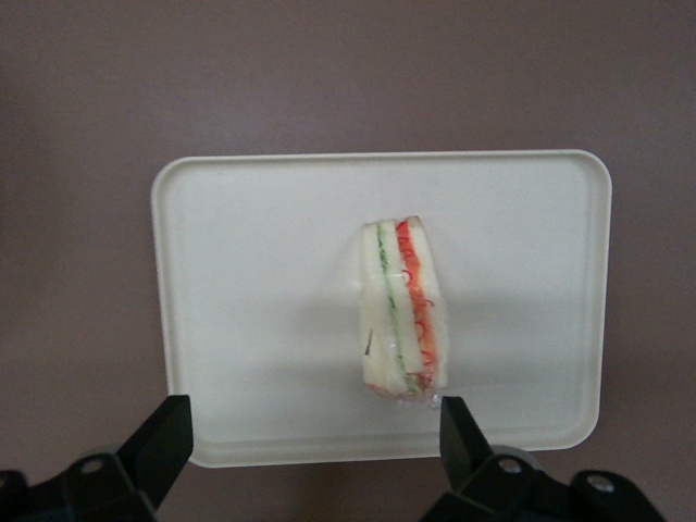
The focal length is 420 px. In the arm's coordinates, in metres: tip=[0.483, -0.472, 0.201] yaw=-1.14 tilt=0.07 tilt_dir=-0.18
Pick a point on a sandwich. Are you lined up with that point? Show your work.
Sandwich: pixel (401, 308)
Spot straight below the gripper: (325, 303)
Offset right in the picture ≈ 0.055 m
Offset up in the picture ≈ 0.007 m
Picture right, in the arm's axes = (cos(yaw), sin(yaw)) = (cos(-1.14), sin(-1.14)) = (0.418, -0.909)
Picture up, in the arm's axes = (-sin(yaw), cos(yaw)) = (0.909, 0.418)
Move = offset right × picture right + offset up × picture up = 0.055 × (0.418, -0.909) + 0.007 × (0.909, 0.418) = (0.029, -0.047) m
Target = tip + move = (0.483, -0.472) + (0.029, -0.047) = (0.512, -0.519) m
Length of the move = √(0.029² + (-0.047)²) = 0.055 m
Lined up (within 0.02 m)? 0.055 ≥ 0.02, so no
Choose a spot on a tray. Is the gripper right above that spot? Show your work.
Tray: pixel (262, 273)
Spot straight below the gripper: (325, 303)
Offset right in the picture ≈ -0.052 m
Offset up in the picture ≈ 0.027 m
Picture right, in the arm's axes = (cos(yaw), sin(yaw)) = (cos(-1.14), sin(-1.14)) = (0.418, -0.909)
Picture up, in the arm's axes = (-sin(yaw), cos(yaw)) = (0.909, 0.418)
Move = offset right × picture right + offset up × picture up = -0.052 × (0.418, -0.909) + 0.027 × (0.909, 0.418) = (0.003, 0.059) m
Target = tip + move = (0.483, -0.472) + (0.003, 0.059) = (0.486, -0.413) m
Length of the move = √(0.003² + 0.059²) = 0.059 m
Lined up (within 0.02 m)? 0.059 ≥ 0.02, so no
